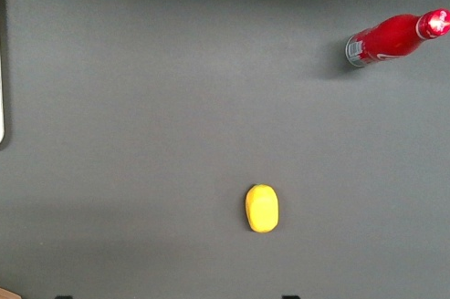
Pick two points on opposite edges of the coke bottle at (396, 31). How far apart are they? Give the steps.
Real size ~ 5.2 cm
Edge pixels: (390, 18), (408, 55)
Size in pixels = sqrt((408 - 390)**2 + (55 - 18)**2) = 41 px
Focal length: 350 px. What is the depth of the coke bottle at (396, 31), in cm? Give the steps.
Distance = focal length * real size / size in pixels = 350 * 5.2 / 41 = 44.4 cm
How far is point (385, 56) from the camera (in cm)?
45.9
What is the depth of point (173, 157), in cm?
57.6
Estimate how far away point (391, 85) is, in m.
0.56
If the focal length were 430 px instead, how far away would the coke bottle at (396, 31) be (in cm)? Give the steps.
Distance = focal length * real size / size in pixels = 430 * 5.2 / 41 = 54.5 cm
